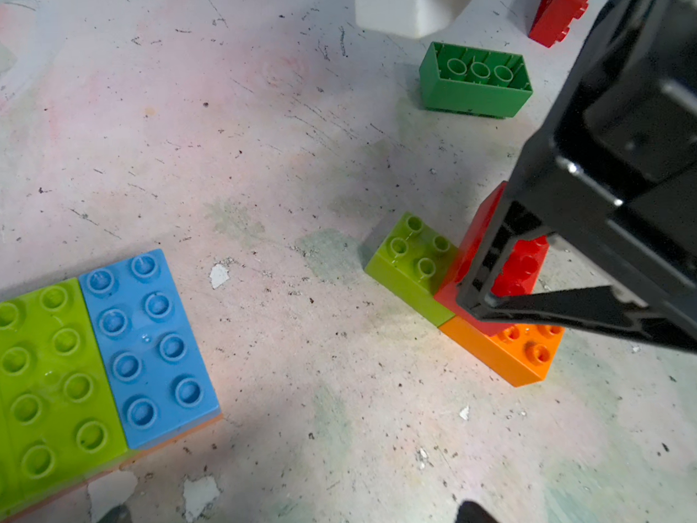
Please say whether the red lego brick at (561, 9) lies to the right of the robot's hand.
Yes

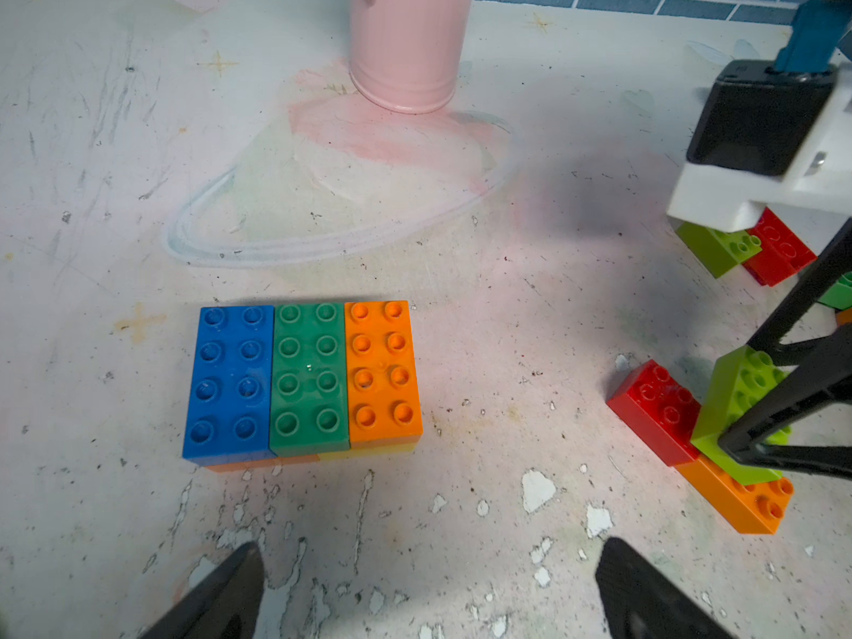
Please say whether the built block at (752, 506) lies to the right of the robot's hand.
Yes

